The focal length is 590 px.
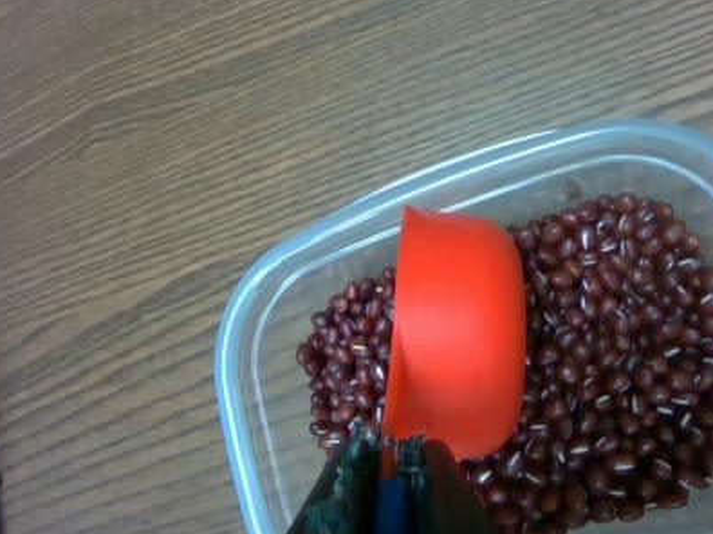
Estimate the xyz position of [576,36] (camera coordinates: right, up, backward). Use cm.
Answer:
(8.6, 9.0, -22.1)

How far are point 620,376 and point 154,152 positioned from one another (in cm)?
23.2

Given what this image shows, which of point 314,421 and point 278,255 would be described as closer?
point 278,255

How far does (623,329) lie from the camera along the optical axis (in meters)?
0.162

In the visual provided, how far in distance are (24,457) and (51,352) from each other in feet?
0.168

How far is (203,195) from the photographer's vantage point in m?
0.277

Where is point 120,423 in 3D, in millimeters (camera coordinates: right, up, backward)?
(-107, -71, -279)

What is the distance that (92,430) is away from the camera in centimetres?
28.4

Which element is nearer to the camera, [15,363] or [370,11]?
[370,11]

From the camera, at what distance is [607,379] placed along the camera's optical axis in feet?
0.528

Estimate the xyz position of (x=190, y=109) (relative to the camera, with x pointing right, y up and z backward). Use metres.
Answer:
(-0.078, 0.076, -0.286)

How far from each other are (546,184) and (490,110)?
80 millimetres

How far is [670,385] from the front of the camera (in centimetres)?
15.5

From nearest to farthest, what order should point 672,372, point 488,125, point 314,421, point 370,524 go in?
1. point 370,524
2. point 672,372
3. point 314,421
4. point 488,125

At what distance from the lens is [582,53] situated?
21.9 cm

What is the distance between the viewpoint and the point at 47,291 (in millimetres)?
304

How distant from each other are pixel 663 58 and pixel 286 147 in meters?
0.158

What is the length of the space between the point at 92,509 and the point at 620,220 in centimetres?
25.8

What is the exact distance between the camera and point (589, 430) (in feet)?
0.517

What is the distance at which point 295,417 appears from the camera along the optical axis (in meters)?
0.189

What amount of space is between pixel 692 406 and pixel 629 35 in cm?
14.1

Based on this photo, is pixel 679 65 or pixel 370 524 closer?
pixel 370 524

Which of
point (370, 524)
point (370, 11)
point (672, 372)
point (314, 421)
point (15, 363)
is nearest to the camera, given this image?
point (370, 524)
